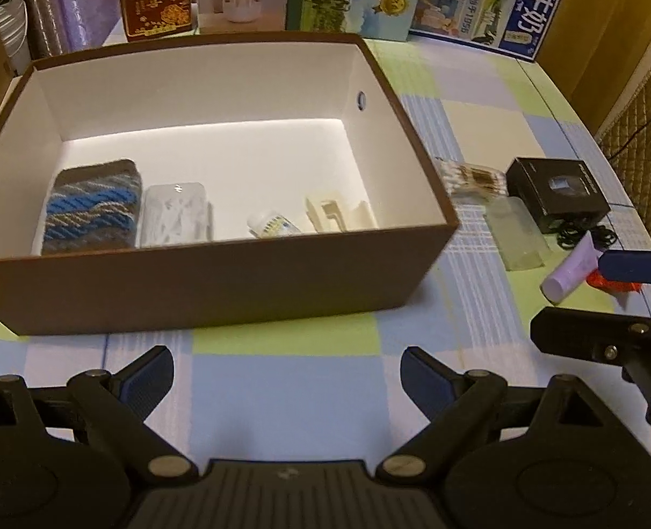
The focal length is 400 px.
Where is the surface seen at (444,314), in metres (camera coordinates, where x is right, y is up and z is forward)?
(0.104, -0.044, 0.337)

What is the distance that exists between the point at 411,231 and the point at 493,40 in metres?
0.597

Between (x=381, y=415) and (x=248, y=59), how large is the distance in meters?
0.342

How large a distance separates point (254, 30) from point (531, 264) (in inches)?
19.69

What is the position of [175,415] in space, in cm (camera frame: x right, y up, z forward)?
(-10.5, -11.0, 25.9)

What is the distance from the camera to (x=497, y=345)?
0.327 m

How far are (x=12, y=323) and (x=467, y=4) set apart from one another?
0.755 metres

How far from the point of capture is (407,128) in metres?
0.287

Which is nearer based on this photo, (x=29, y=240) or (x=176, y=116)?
(x=29, y=240)

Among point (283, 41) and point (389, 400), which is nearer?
point (389, 400)

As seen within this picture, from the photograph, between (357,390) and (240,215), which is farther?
(240,215)

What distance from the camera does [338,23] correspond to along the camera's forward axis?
0.539 m

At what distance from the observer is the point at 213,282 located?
0.239m

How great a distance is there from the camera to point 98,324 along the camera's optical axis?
0.264m

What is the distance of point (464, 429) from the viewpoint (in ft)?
0.245

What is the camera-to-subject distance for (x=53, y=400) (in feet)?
0.253

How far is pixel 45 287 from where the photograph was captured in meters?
0.206

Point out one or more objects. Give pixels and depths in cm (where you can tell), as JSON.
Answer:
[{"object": "lilac tube", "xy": [569, 271], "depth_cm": 35.1}, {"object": "brown box", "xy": [201, 290], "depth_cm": 24.5}, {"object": "small white bottle", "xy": [274, 224], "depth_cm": 32.7}, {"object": "clear plastic case", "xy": [175, 221]}, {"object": "knitted striped pouch", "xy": [94, 215], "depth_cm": 30.4}, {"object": "cream clip", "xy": [341, 215], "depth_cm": 34.4}]
